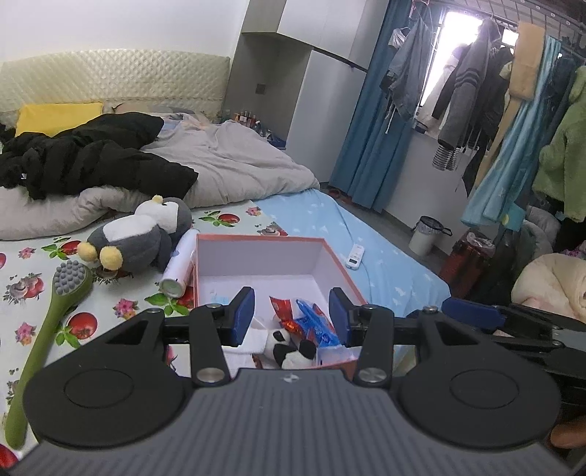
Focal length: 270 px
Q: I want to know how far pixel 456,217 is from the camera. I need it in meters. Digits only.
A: 2.05
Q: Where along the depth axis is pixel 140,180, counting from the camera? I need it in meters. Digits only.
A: 0.67
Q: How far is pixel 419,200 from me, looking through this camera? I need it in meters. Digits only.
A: 2.31
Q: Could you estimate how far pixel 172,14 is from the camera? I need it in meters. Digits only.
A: 1.38
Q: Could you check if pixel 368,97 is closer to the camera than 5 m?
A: yes
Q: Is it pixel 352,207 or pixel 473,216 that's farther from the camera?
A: pixel 352,207
